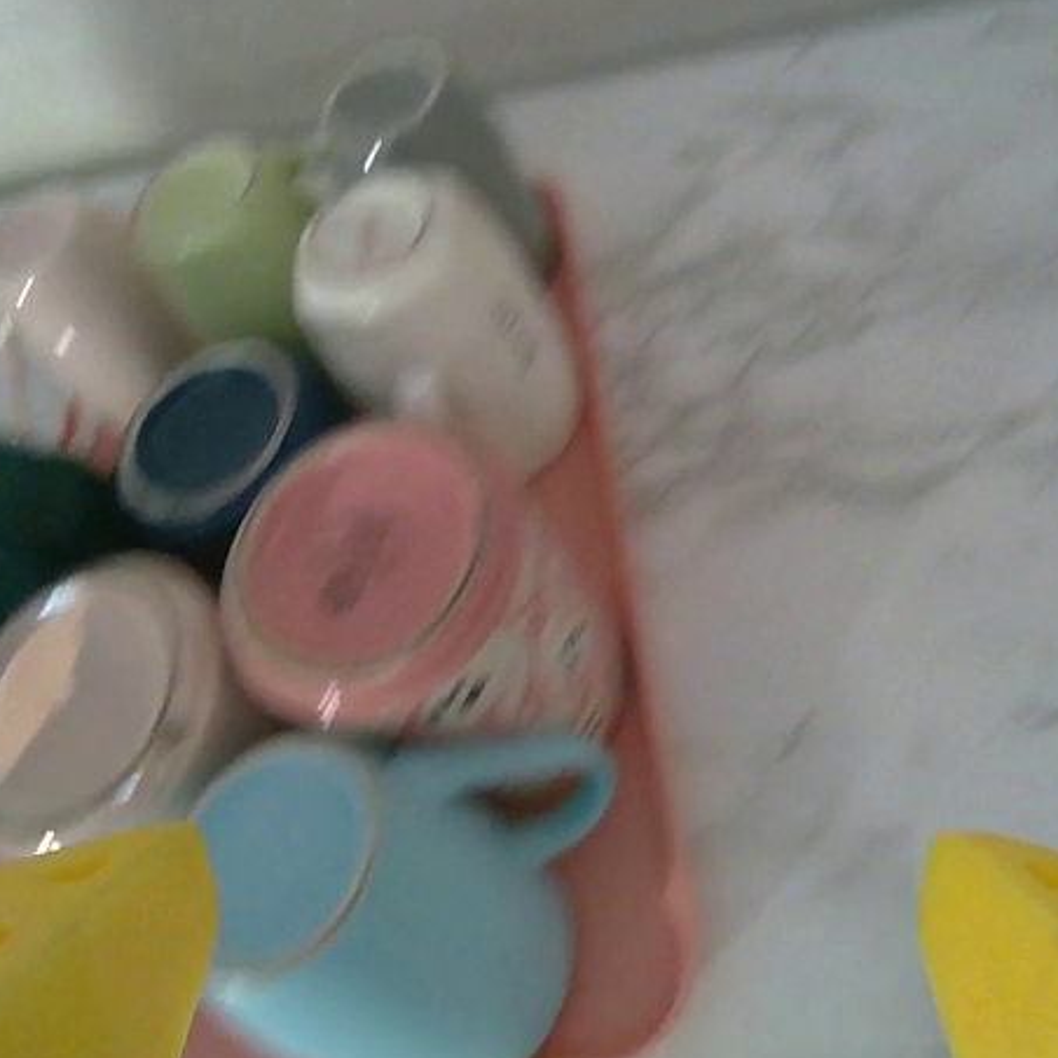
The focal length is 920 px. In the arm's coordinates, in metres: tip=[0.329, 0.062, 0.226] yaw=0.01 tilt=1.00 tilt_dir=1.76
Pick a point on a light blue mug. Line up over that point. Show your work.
Light blue mug: at (422, 932)
Going straight down, the gripper lands at: (767, 1002)
Offset right in the image ≈ -0.070 m
Offset up in the image ≈ 0.011 m
Image right, in the arm's axes = (cos(yaw), sin(yaw)) = (cos(0.01), sin(0.01)) = (1.000, 0.010)
Image up, in the arm's axes = (-sin(yaw), cos(yaw)) = (-0.010, 1.000)
Move = offset right × image right + offset up × image up = -0.070 × (1.000, 0.010) + 0.011 × (-0.010, 1.000) = (-0.070, 0.010) m
Goal = tip + move = (0.329, 0.062) + (-0.070, 0.010) = (0.259, 0.072) m
Length of the move = √((-0.070)² + 0.010²) = 0.071 m
Lined up to begin with (within 0.02 m)? 0.071 ≥ 0.02, so no
